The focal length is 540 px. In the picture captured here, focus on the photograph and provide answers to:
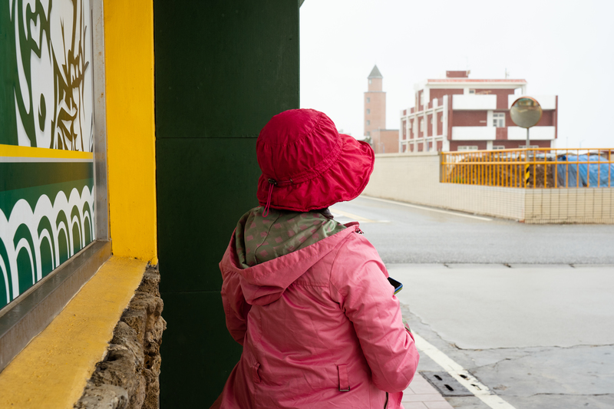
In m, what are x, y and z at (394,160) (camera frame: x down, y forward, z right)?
(-2.04, 25.41, 4.11)

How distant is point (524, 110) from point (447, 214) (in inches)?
156

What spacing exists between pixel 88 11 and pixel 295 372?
172 centimetres

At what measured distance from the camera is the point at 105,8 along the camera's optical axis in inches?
98.3

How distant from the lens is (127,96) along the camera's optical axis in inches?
99.7

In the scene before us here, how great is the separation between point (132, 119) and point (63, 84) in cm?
76

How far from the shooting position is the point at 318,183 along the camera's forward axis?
160cm

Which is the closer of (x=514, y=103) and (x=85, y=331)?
(x=85, y=331)

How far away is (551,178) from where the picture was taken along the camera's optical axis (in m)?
15.2

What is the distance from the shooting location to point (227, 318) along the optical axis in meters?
2.02

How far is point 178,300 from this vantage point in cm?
300

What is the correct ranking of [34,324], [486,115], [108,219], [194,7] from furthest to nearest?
1. [486,115]
2. [194,7]
3. [108,219]
4. [34,324]

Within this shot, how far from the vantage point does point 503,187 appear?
15.8 meters

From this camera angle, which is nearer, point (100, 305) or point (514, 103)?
point (100, 305)

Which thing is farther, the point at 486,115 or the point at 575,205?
the point at 486,115

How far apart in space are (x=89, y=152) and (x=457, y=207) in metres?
17.7

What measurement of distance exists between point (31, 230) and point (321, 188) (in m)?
0.79

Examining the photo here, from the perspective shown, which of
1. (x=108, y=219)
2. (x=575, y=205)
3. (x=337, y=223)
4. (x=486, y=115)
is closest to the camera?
(x=337, y=223)

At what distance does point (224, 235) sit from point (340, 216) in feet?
41.9

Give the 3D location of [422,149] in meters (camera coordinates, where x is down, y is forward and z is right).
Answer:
(-6.41, 63.12, 13.41)

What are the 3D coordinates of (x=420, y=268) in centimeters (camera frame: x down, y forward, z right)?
(99, 848, 176)

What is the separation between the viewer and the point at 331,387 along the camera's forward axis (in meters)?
1.58

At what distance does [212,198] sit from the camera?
2990 millimetres
